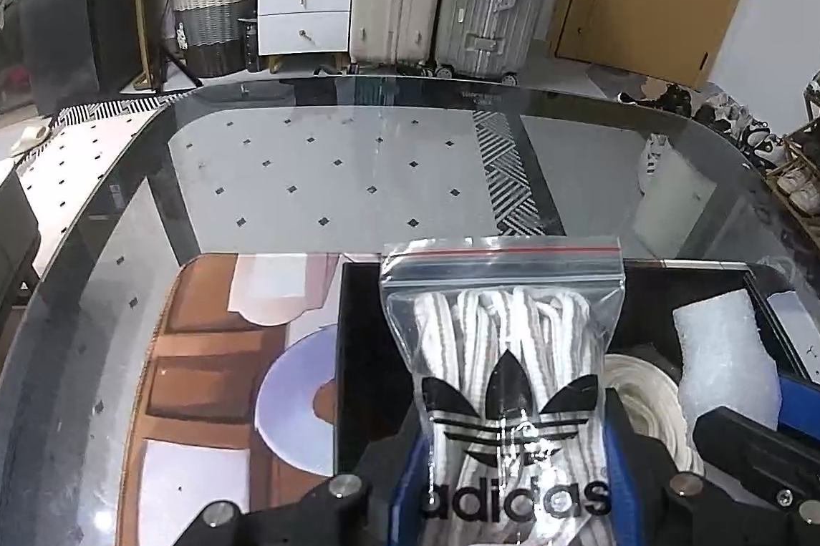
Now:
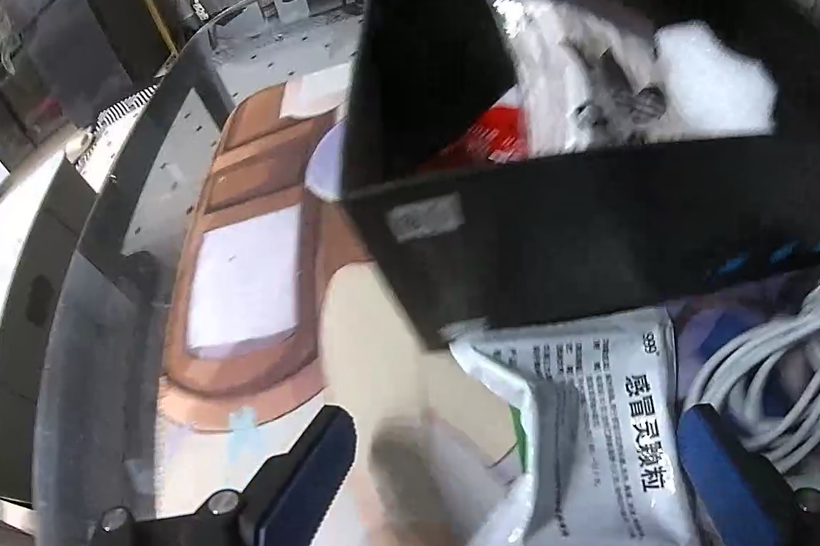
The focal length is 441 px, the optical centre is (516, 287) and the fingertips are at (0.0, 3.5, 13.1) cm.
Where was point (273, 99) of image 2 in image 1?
[223, 274]
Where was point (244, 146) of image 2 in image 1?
[189, 335]
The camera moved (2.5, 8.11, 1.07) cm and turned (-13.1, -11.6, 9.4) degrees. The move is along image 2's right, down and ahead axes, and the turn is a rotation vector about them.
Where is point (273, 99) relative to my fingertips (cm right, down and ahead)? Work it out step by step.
Match in image 1: (223, 274)
Lens distortion: too large to triangulate
Depth by eye ≈ 22.0 cm
Right of the camera ≈ -14.8 cm
Down from the camera ≈ -11.4 cm
Offset = (right, down, depth) - fingertips = (-14.8, -11.4, 22.0) - (0.0, 3.5, 13.1) = (-14.8, -14.9, 8.9) cm
Is that point where the fingertips would close? no
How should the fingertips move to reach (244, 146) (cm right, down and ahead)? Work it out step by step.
Match in image 1: (189, 335)
Lens distortion: too large to triangulate
Depth by eye ≈ 19.9 cm
Right of the camera ≈ -14.9 cm
Down from the camera ≈ -7.7 cm
Offset = (right, down, depth) - fingertips = (-14.9, -7.7, 19.9) - (0.0, 3.5, 13.1) = (-14.9, -11.2, 6.8) cm
Is that point where the fingertips would close? no
